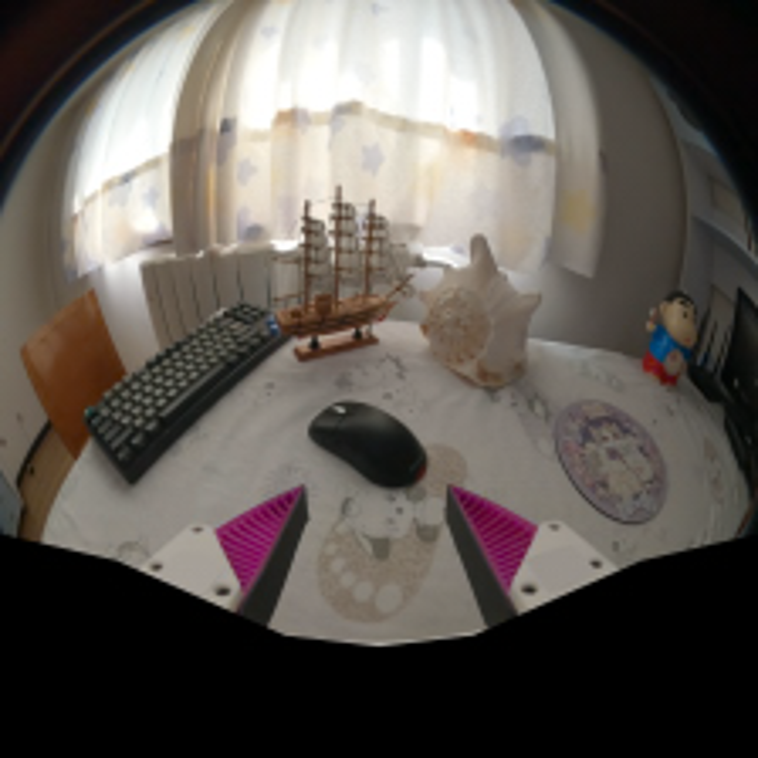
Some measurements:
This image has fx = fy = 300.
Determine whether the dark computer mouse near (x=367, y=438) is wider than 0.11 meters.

No

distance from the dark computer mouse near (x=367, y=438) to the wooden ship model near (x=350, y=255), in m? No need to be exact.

Around 0.24 meters.

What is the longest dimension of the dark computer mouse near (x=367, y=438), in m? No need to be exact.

It measures roughly 0.12 meters.

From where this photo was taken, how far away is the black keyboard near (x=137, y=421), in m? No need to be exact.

Roughly 0.24 meters from the viewpoint.

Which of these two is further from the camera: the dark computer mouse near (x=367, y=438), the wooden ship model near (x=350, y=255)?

The wooden ship model sits farther back.

